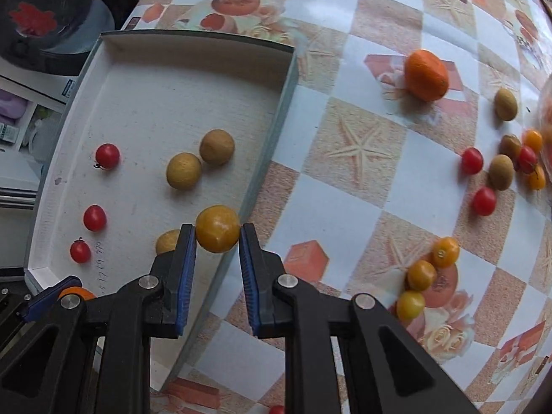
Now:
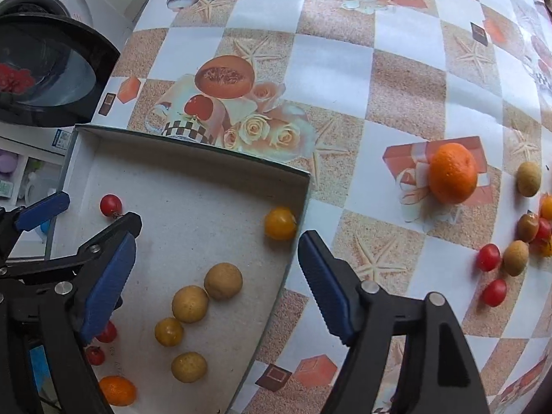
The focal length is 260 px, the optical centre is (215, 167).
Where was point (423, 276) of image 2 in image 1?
[408, 169]
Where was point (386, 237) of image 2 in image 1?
[370, 123]
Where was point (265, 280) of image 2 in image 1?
[259, 152]
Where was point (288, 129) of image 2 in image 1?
[284, 36]
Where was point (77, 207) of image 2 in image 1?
[89, 108]
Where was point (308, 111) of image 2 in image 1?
[301, 25]
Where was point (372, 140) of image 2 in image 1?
[354, 48]
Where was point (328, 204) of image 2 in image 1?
[316, 91]
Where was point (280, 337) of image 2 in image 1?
[270, 215]
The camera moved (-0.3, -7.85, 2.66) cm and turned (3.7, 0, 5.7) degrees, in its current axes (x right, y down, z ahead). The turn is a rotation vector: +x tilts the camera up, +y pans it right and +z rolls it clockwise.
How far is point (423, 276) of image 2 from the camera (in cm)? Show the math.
Match in image 1: (408, 169)
Lens distortion: too large to triangulate
Depth by eye: about 12.2 cm
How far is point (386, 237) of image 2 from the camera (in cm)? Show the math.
Match in image 1: (370, 123)
Lens distortion: too large to triangulate
Depth by eye: about 13.9 cm
